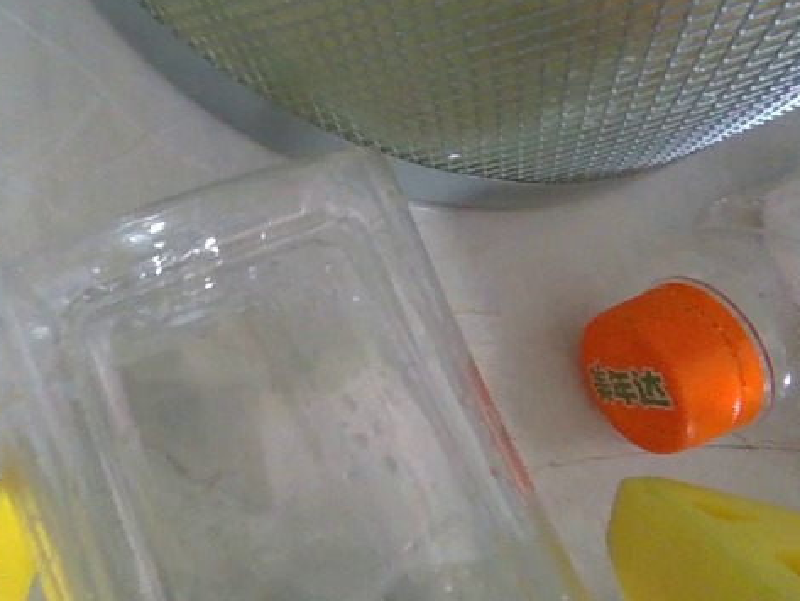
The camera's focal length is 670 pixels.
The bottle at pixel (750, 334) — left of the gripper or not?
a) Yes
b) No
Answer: b) No
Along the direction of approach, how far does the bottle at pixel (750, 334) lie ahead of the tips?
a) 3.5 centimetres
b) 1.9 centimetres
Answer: a) 3.5 centimetres
